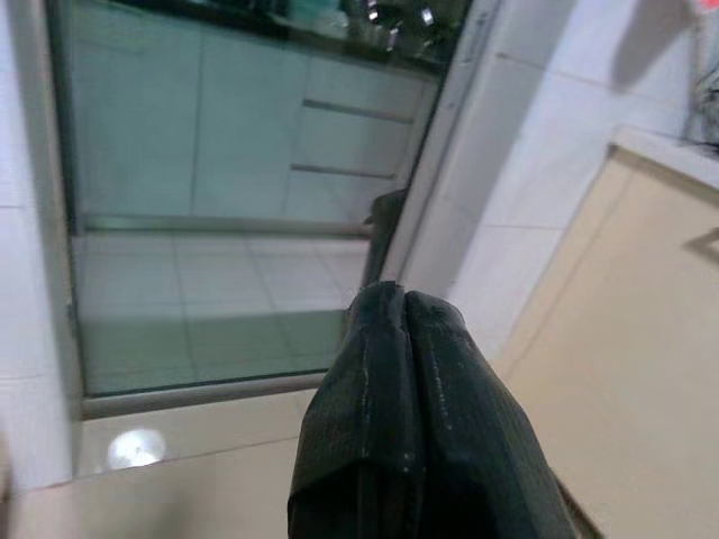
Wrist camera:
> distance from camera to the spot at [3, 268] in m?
0.546 meters
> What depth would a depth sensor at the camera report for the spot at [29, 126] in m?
0.510 meters
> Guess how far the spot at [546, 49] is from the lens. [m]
0.714 meters
